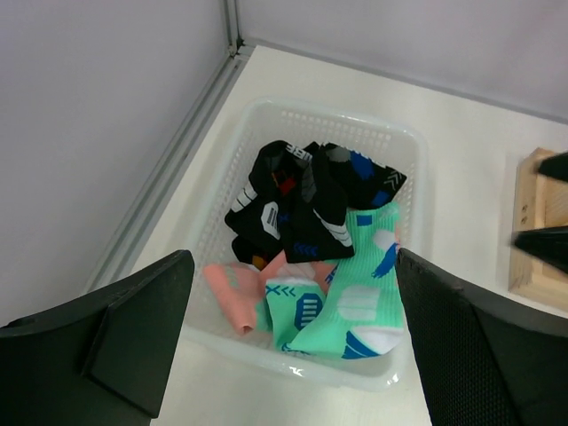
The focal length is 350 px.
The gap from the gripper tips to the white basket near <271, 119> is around 40.1 cm.
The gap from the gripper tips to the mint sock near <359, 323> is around 23.2 cm.
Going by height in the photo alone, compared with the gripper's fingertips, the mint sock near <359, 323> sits lower.
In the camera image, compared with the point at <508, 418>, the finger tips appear higher.
